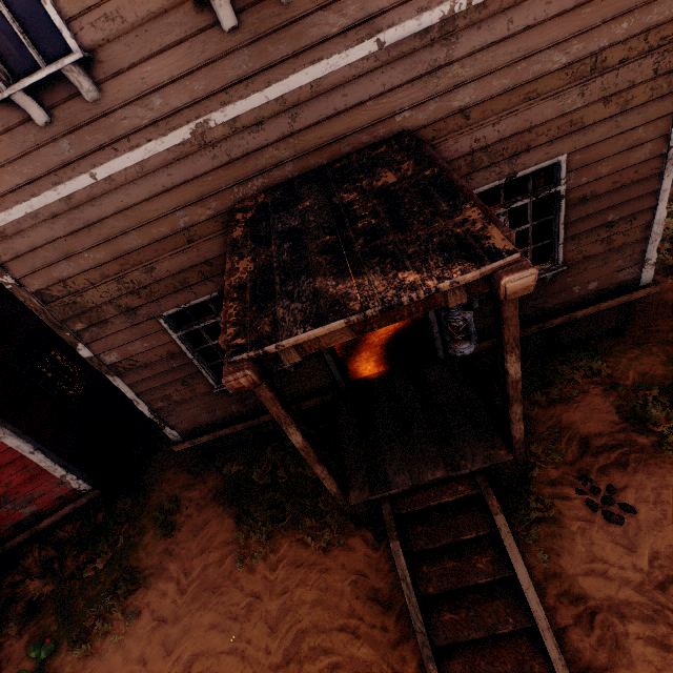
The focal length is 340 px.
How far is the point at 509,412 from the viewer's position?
357cm

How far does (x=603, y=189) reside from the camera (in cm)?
414

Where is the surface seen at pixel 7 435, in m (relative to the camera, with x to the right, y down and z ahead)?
(-4.96, 1.50, 5.08)

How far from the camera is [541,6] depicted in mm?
3107

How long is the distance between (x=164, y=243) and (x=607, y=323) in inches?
267

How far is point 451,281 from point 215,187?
2932 millimetres

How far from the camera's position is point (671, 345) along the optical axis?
17.0 ft

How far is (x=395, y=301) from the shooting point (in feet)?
7.02

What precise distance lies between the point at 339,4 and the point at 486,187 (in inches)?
91.6

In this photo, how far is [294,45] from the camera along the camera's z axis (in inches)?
122

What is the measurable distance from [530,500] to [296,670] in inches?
134

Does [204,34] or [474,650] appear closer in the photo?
[204,34]

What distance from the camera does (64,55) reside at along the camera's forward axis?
3.19 metres

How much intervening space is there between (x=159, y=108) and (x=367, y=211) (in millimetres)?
2339

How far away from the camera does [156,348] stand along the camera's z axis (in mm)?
4891

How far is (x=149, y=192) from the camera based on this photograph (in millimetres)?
3691

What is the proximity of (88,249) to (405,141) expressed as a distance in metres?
3.81

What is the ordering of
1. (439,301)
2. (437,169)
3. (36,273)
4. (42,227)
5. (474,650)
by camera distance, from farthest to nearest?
(36,273) > (42,227) > (474,650) > (437,169) > (439,301)

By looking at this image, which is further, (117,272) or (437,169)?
(117,272)

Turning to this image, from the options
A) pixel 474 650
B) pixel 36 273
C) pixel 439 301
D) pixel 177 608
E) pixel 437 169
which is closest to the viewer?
pixel 439 301

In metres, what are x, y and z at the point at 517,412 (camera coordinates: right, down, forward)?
(1.92, 0.81, 3.57)

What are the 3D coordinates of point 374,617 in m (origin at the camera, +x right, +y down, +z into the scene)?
(0.45, 3.31, 3.96)

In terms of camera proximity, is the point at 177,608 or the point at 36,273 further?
the point at 177,608
